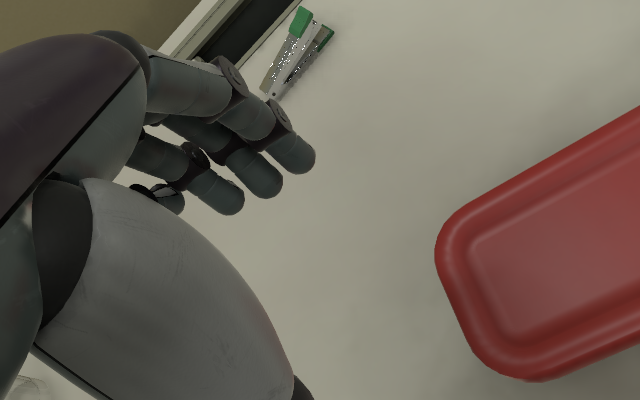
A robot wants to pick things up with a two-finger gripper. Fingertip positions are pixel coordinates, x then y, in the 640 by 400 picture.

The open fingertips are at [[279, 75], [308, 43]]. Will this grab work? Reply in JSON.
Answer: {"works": false, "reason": "too_narrow"}

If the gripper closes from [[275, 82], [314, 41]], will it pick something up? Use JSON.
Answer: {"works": false, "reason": "too_narrow"}

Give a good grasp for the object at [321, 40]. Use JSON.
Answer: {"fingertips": [[263, 98], [326, 23]]}

